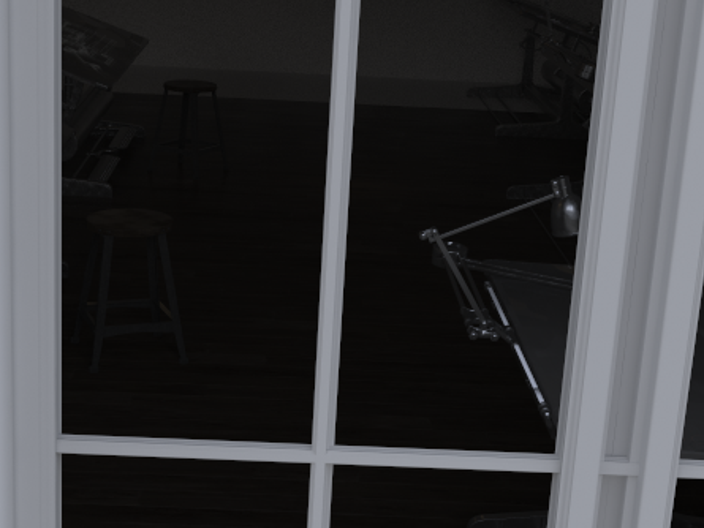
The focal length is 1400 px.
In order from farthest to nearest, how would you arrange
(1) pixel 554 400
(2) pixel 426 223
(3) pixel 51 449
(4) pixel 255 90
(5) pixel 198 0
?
(5) pixel 198 0
(4) pixel 255 90
(2) pixel 426 223
(1) pixel 554 400
(3) pixel 51 449

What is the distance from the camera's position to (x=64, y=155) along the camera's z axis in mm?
7576

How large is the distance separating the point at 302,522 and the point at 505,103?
25.9 feet

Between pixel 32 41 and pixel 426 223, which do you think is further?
pixel 426 223

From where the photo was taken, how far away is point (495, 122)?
10.5 m

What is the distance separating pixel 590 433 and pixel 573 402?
39mm

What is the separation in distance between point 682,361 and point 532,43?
1035 cm

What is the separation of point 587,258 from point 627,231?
49mm

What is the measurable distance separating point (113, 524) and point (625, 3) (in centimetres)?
285

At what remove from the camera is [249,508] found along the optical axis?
4026 millimetres

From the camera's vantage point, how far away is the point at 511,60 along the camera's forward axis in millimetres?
12510

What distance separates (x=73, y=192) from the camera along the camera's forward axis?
24.7 feet

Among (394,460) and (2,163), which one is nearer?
(2,163)

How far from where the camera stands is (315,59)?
1243 centimetres

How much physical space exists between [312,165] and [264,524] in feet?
16.1

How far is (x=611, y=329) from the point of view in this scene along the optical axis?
1.47 metres

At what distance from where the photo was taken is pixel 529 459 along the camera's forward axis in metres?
1.53

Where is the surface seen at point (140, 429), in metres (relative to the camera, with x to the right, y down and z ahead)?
(-0.69, 0.54, 4.53)

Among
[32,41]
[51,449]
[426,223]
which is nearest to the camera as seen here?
[32,41]

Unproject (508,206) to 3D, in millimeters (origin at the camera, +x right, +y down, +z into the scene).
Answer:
(879, -324, 7894)

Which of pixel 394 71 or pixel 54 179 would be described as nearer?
pixel 54 179

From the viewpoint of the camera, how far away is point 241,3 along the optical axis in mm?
12275

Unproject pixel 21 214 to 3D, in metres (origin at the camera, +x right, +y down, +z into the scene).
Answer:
(-0.33, -0.05, 1.41)
